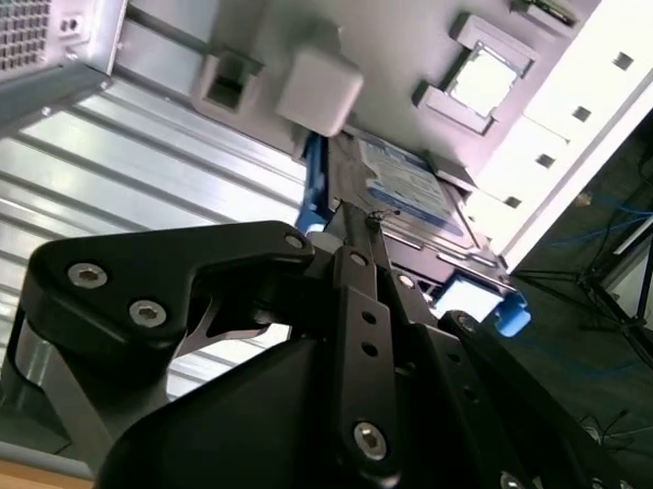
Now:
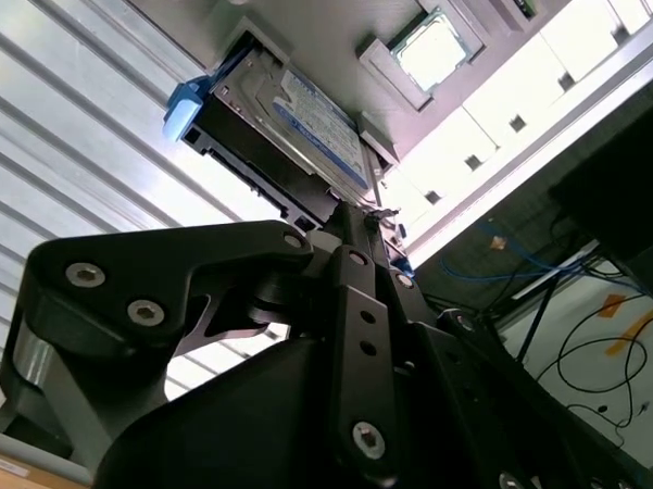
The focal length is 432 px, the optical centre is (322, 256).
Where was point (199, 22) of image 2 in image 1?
[272, 117]
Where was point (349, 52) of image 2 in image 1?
[406, 103]
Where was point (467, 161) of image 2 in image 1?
[539, 160]
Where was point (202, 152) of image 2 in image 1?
hidden
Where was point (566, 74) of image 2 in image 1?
[621, 54]
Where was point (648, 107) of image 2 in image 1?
out of view
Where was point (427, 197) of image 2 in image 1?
[507, 203]
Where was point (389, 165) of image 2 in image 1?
[469, 193]
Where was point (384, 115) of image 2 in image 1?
[451, 147]
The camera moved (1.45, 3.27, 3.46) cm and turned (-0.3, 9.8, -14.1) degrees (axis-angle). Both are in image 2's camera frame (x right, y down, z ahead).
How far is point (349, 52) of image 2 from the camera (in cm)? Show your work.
Same point in image 1: (406, 103)
Lens distortion: small
Corrected for the turn = (406, 103) rotated by (0.3, -9.8, 14.1) degrees = (366, 120)
Disparity in y = 120 - 52 = 68 px
Pixels from centre = 120 - 256 = -136 px
Depth = (focal length * move down - pixels from centre * move ahead) / disparity = (432 * 3.27 - (-136) * 3.46) / 68 = (1412.64 - (-470.56)) / 68 = 1883.2 / 68 = 27.7 cm
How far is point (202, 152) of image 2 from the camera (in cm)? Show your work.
Same point in image 1: hidden, so can't triangulate
Depth ~ 16.0 cm
